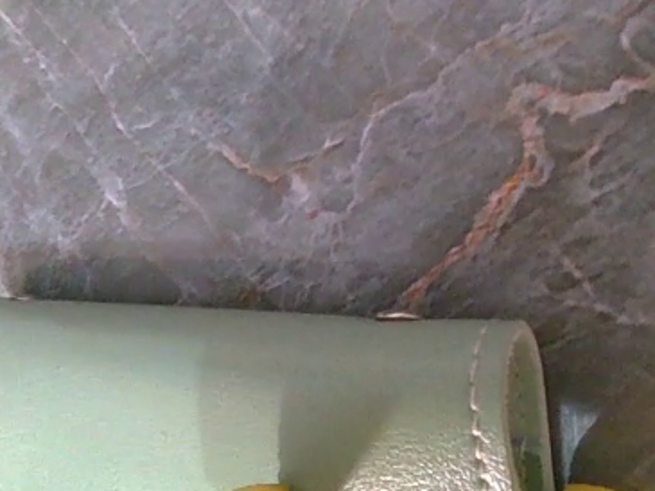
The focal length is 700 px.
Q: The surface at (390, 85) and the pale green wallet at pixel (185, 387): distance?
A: I'd say 0.052 metres.
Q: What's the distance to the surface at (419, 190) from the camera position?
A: Depth: 0.087 metres.
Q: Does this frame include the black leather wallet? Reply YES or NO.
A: NO
